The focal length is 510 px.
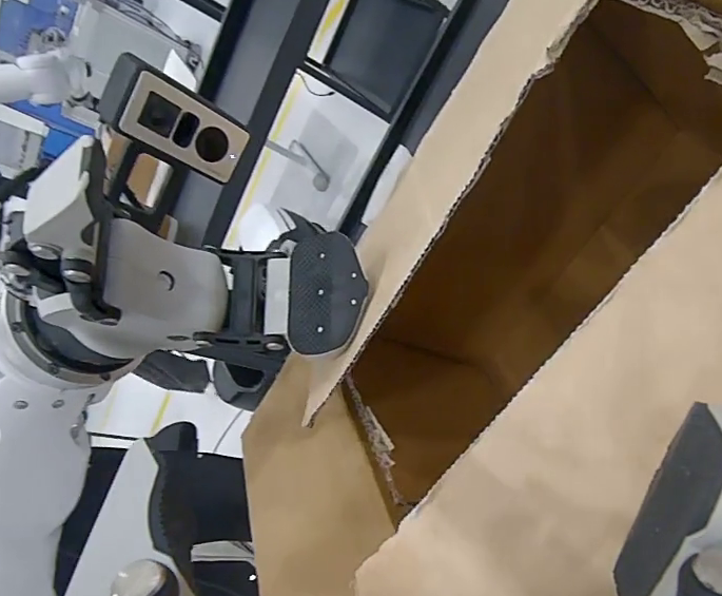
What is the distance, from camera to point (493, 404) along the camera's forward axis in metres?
0.35

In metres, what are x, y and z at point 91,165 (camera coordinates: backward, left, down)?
(-0.192, 0.091, -0.043)

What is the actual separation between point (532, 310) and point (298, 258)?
18.6 centimetres

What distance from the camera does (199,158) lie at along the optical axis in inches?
12.07

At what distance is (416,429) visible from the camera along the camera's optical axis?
29.5 cm

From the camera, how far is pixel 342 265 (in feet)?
0.81

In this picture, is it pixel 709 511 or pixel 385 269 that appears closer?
pixel 709 511

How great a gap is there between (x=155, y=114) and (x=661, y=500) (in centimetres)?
29.0

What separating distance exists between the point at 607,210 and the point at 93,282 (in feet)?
0.95

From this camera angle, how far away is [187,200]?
80.4 centimetres

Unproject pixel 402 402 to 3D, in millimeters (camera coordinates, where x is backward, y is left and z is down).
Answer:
(-311, -22, 66)

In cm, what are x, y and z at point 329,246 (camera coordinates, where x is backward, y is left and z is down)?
(-25.5, 1.6, -2.3)

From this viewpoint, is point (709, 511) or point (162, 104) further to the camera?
point (162, 104)

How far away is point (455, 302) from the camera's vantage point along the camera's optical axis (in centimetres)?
34.9

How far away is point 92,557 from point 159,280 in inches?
6.85

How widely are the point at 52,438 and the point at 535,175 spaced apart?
13.91 inches

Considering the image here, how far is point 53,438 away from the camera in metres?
0.36

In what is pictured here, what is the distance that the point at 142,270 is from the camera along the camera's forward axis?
9.60 inches

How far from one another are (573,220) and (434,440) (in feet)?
0.55

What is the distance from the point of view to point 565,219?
0.32 meters
